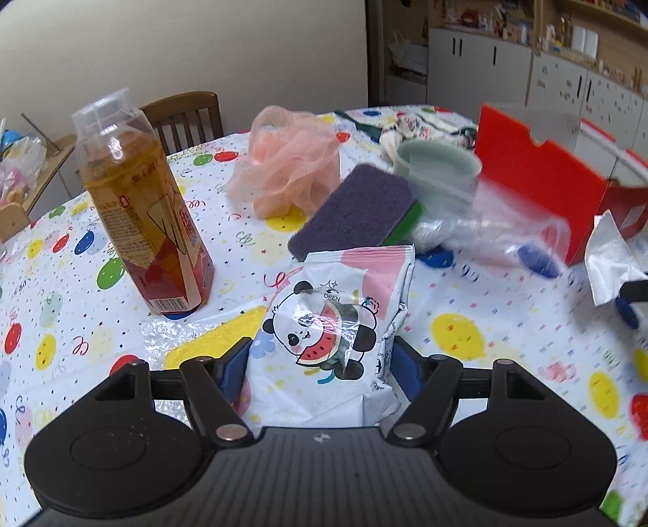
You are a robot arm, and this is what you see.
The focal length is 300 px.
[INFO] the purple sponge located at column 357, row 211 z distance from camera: 238 mm
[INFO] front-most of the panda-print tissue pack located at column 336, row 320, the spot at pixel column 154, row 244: the panda-print tissue pack located at column 336, row 320
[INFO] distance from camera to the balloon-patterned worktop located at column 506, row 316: 212 mm
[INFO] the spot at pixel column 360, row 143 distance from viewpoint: 442 mm
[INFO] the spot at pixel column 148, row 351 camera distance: 211 mm
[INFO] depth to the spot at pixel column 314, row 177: 274 mm
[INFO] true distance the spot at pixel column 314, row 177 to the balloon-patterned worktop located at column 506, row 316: 209 mm
